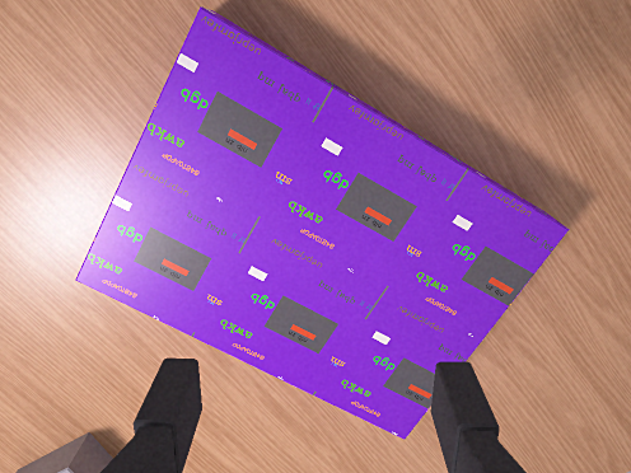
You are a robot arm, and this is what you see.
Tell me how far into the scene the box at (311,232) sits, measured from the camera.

As far as I can tell, the box at (311,232) is 27.5 centimeters from the camera.

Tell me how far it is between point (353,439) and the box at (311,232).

Going straight from point (353,439) to the box at (311,232) covers 16.5 centimeters.

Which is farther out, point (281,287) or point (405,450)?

Between point (281,287) and point (405,450), the object deeper in the scene is point (405,450).

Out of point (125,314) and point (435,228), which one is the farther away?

Out of point (125,314) and point (435,228), the one further from the camera is point (125,314).

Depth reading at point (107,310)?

From the viewpoint of this photo, point (107,310) is 32.8 centimeters away.

